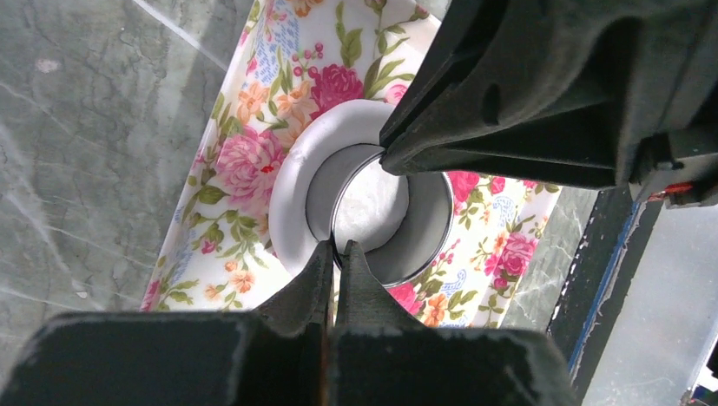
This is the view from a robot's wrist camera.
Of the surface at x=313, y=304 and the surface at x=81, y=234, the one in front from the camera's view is the surface at x=313, y=304.
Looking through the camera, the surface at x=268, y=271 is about 17 centimetres away.
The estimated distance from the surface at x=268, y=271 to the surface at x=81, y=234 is 7 centimetres.
